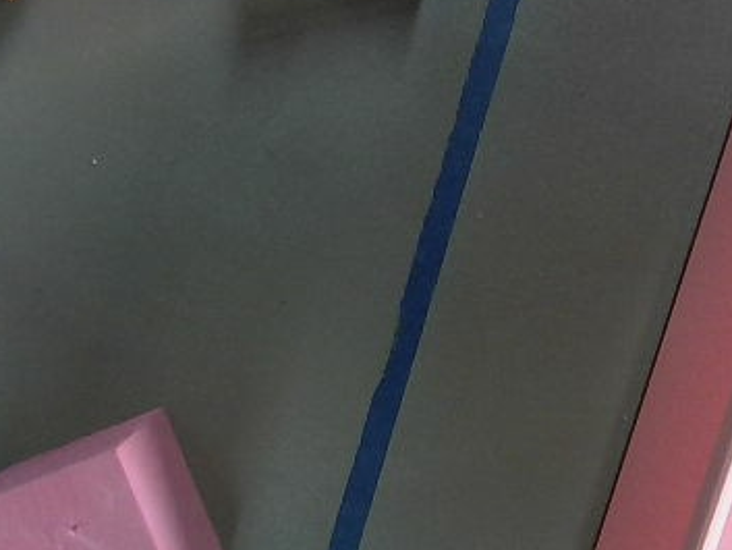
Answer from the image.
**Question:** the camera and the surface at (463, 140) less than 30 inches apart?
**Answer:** yep

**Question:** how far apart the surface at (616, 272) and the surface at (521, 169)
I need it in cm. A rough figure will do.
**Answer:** 5 centimetres

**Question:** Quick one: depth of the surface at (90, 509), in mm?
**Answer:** 275 millimetres

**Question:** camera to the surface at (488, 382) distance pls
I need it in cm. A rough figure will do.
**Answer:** 33 centimetres

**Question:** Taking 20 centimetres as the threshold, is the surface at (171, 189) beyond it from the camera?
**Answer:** yep

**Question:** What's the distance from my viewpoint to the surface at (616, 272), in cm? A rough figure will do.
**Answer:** 33 centimetres

